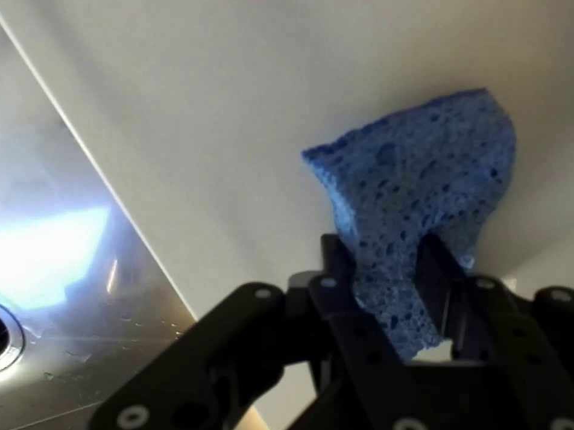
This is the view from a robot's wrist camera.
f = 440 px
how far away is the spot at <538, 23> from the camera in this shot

It's roughly 14.1 centimeters from the lens.

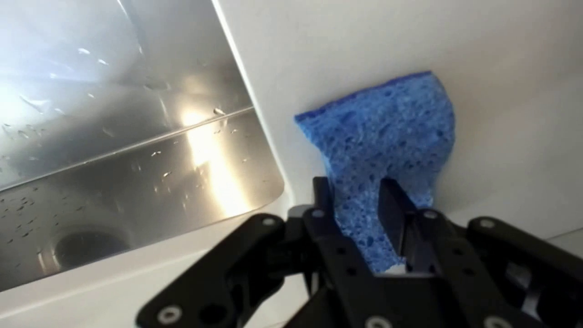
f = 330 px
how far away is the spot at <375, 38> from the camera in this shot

It's roughly 13.7 centimeters from the lens.

